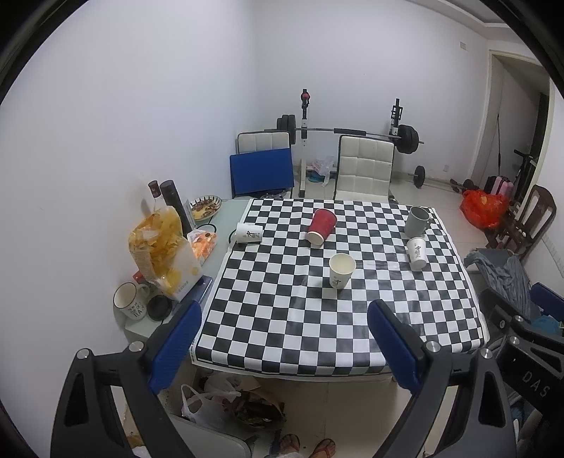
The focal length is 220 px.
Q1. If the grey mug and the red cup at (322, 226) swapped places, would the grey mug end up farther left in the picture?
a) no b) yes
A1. b) yes

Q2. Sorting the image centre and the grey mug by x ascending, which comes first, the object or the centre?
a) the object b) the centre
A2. b) the centre

